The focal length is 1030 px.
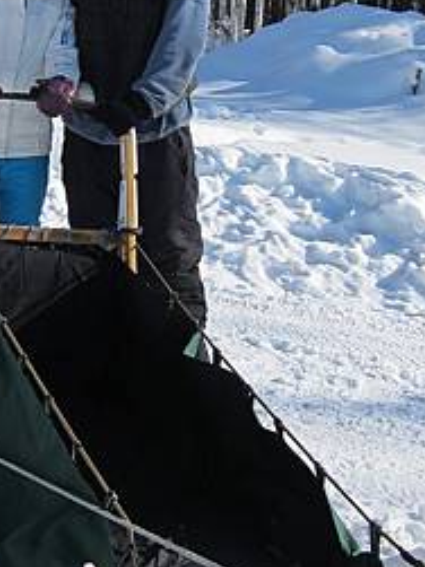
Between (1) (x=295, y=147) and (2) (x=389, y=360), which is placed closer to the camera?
(2) (x=389, y=360)

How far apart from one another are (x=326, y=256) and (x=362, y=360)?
1192mm

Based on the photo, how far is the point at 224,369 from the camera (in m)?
2.55

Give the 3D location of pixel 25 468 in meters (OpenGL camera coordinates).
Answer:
(-0.39, -0.38, -2.17)

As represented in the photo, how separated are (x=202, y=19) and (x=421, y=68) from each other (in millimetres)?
6696

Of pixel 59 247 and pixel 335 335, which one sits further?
pixel 335 335

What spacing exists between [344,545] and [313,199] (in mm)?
3943

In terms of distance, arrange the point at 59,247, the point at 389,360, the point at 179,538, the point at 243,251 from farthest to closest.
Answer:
the point at 243,251
the point at 389,360
the point at 59,247
the point at 179,538

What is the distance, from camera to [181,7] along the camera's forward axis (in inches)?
126

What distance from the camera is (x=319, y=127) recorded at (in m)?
8.34

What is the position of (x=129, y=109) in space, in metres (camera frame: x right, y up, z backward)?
(-0.25, 0.53, -3.10)

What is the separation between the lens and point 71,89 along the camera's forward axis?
300 centimetres

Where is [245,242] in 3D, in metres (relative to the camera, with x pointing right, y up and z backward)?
(0.17, 0.22, -5.37)

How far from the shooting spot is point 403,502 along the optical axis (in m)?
3.11

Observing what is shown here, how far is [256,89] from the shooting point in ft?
36.2

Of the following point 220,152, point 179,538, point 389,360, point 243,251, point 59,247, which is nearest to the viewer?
point 179,538

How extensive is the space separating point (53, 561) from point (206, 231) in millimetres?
3647

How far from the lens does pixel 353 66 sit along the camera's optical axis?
34.8ft

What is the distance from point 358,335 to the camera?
14.4 ft

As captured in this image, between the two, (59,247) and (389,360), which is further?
(389,360)

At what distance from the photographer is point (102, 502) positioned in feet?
6.59

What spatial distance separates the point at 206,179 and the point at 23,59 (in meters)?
3.03

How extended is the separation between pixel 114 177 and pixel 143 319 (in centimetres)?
74
